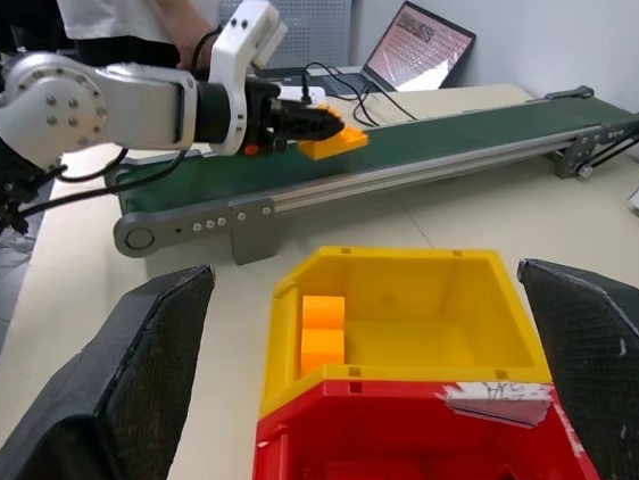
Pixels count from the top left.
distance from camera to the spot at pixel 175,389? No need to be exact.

around 3 inches

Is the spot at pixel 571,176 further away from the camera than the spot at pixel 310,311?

yes

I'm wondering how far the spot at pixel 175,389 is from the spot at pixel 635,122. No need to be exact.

around 29 inches

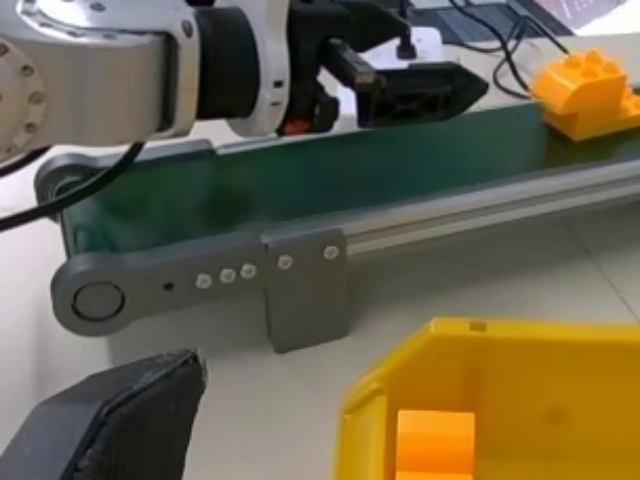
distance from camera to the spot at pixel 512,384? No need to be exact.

around 13 inches

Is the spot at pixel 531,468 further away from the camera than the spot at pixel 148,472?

yes

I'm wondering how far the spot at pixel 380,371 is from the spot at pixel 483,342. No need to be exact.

around 2 inches

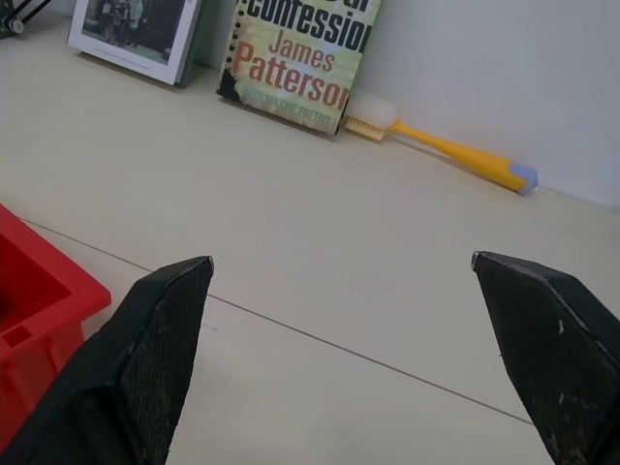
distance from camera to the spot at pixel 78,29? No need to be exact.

around 19 inches

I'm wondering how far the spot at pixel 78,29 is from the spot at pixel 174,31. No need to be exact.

around 5 inches

